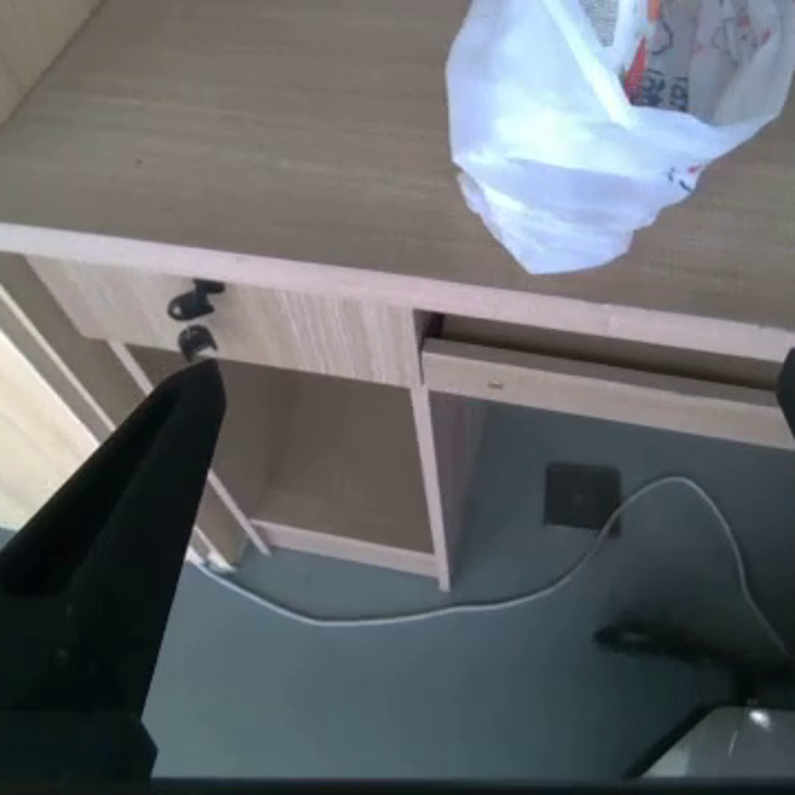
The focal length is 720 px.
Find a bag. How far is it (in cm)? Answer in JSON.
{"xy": [610, 89], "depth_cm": 32.8}
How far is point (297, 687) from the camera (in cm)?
101.7
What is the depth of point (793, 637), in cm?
101.3
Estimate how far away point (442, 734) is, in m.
0.974
